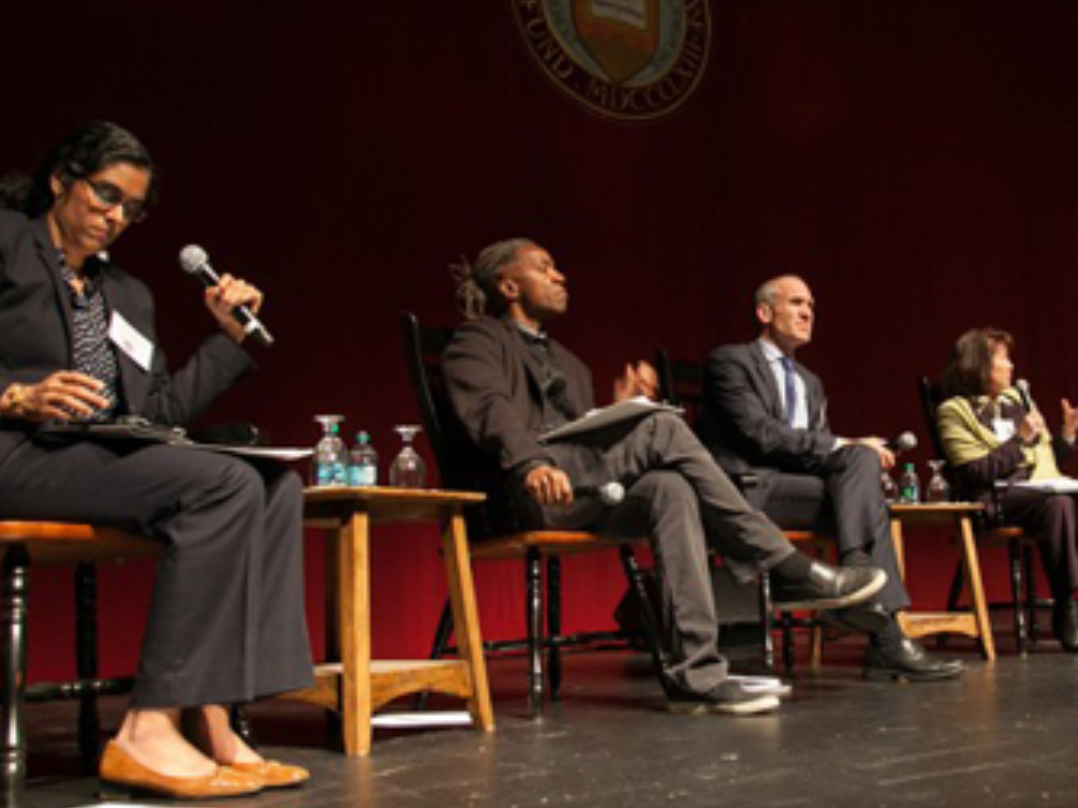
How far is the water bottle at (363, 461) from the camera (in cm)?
274.8
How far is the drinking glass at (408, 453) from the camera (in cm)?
305.3
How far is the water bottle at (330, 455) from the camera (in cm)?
279.5
